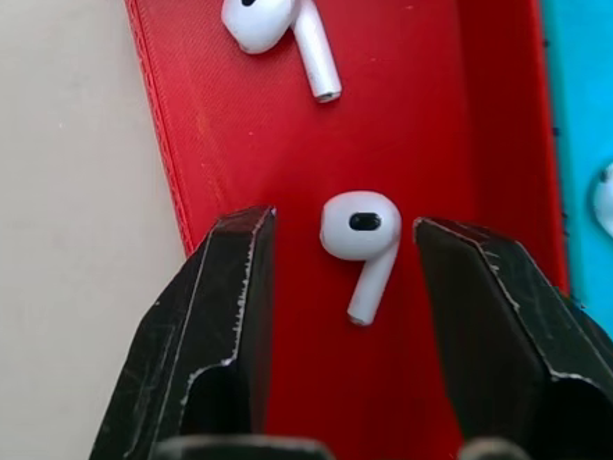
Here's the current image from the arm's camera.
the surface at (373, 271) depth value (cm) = 12.3
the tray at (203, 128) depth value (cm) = 11.8
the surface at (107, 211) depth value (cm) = 12.2
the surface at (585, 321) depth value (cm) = 6.8
